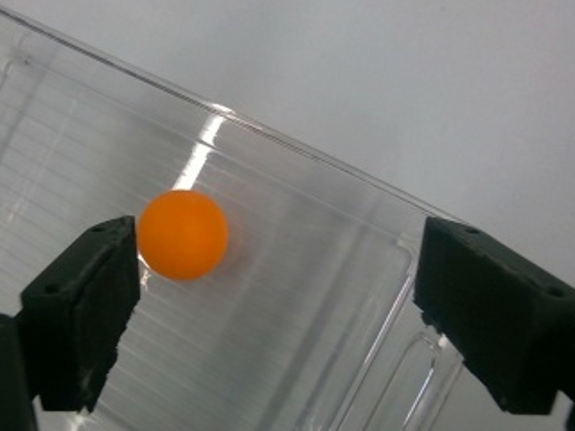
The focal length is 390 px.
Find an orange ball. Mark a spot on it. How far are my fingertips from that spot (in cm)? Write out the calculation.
Where the fingertips would meet: pixel (277, 241), depth ~ 11.4 cm
Orange ball: pixel (182, 232), depth ~ 16.5 cm
Forward = object depth - fingertip depth = 16.5 - 11.4 = 5.1 cm
Right of the fingertips ~ -3.6 cm
Down from the fingertips ~ 0.0 cm
Total distance = sqrt(forward**2 + right**2 + down**2) = sqrt(5.1**2 + (-3.6)**2 + 0.0**2) = 6.2 cm
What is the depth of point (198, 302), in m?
0.200
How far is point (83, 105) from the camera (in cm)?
21.8
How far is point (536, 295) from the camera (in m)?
0.066
